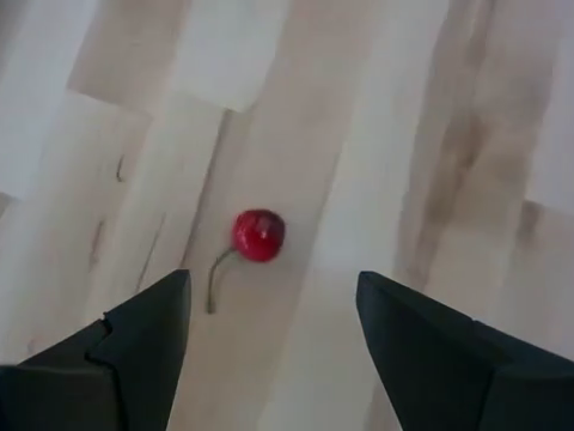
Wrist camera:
Operator: How far in front of the end effector tip, along its axis, is the single red cherry at (258, 235)? Answer in mm. No need to be exact.
Robot: 51 mm
